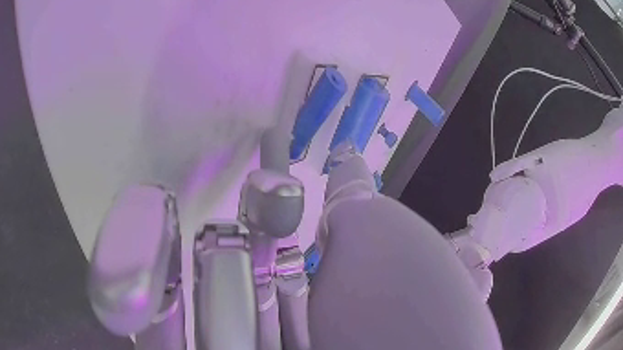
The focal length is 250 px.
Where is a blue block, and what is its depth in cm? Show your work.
Pixel: (365, 110)
Opposite edges: (344, 110), (375, 126)
Size in the image = √((375 - 344)² + (126 - 110)²) = 35 px
True size ≈ 2.3 cm
Distance = focal length · true size / size in the image = 250 · 2.3 / 35 = 16.4 cm
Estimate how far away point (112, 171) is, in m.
0.08
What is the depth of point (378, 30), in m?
0.15
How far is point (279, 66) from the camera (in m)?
0.11
